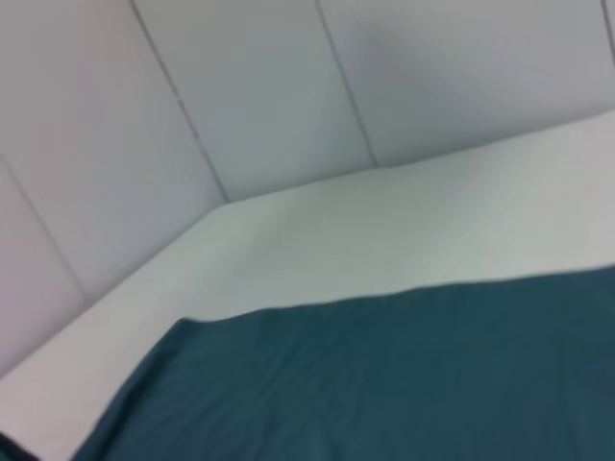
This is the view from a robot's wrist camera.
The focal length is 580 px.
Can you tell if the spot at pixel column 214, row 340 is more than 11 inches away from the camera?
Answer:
Yes
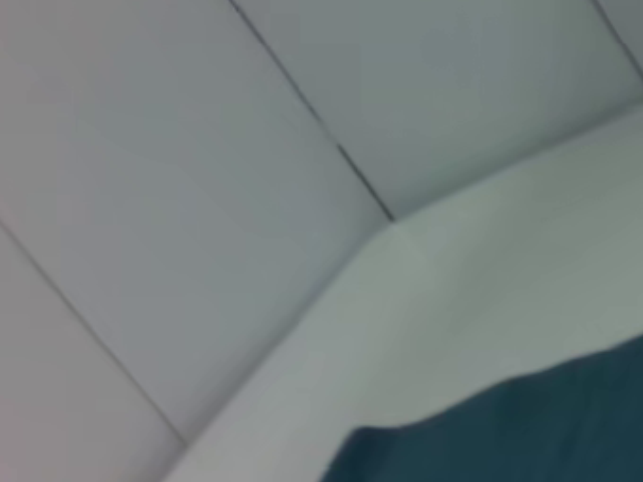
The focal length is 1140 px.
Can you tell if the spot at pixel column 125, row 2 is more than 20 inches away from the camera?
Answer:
Yes
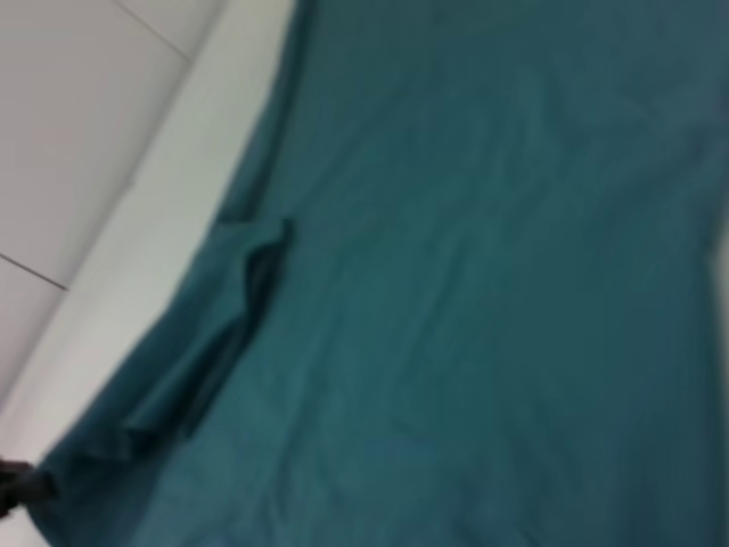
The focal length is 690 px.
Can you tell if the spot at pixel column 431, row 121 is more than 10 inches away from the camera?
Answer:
Yes
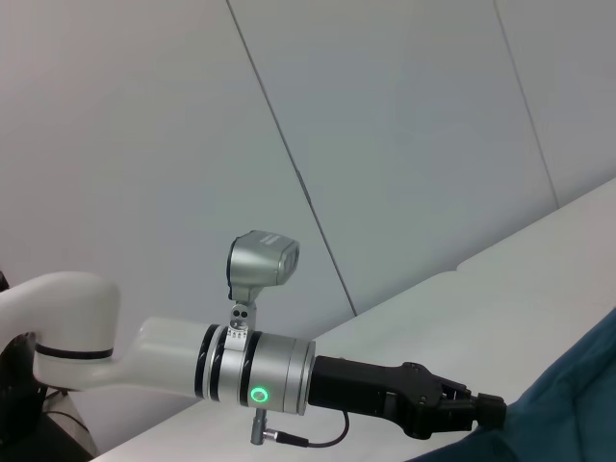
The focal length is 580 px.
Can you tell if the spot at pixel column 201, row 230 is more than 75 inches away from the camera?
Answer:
No
